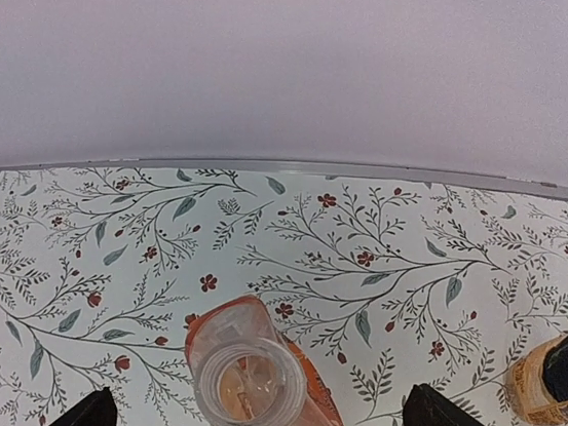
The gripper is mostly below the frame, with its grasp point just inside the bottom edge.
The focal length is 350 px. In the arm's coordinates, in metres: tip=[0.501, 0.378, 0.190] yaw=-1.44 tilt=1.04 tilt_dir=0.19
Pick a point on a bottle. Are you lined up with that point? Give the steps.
Bottle: pixel (264, 396)
Where the gripper would land, going straight down: (267, 419)
Gap right in the picture ≈ -0.001 m
Gap up in the picture ≈ 0.008 m
Picture right, in the arm's axes = (cos(yaw), sin(yaw)) = (cos(-1.44), sin(-1.44)) = (0.130, -0.991)
Picture up, in the arm's axes = (-sin(yaw), cos(yaw)) = (0.991, 0.130)
Move = gap right · picture right + gap up · picture up = -0.001 · (0.130, -0.991) + 0.008 · (0.991, 0.130) = (0.008, 0.002) m
Target = tip + move = (0.501, 0.378) + (0.008, 0.002) = (0.509, 0.380) m
Length of the move = √(0.008² + 0.002²) = 0.008 m
Lined up (within 0.02 m)? 0.008 < 0.02, so yes
